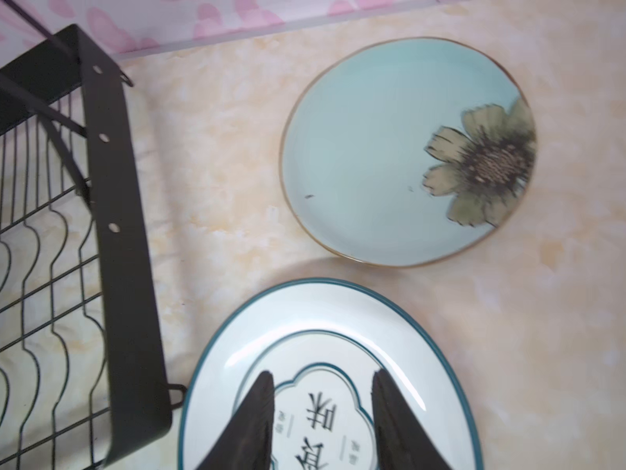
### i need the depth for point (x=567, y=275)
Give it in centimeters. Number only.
18.0

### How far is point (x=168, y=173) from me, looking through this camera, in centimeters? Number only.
29.7

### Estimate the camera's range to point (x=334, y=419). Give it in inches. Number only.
7.6

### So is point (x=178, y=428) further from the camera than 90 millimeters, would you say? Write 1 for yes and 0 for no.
1

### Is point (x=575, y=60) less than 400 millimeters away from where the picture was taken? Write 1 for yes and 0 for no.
1

